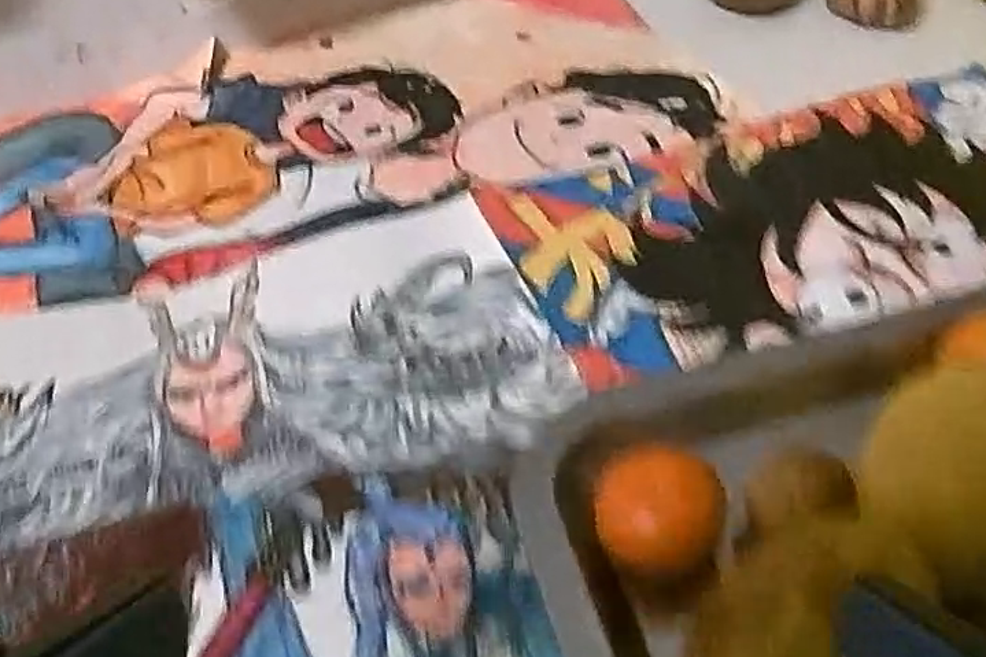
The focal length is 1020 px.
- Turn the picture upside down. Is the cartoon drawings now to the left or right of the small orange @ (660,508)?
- right
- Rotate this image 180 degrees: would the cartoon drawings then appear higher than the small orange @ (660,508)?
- no
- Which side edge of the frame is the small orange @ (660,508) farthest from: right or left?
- left
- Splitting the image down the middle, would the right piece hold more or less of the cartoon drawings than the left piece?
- less
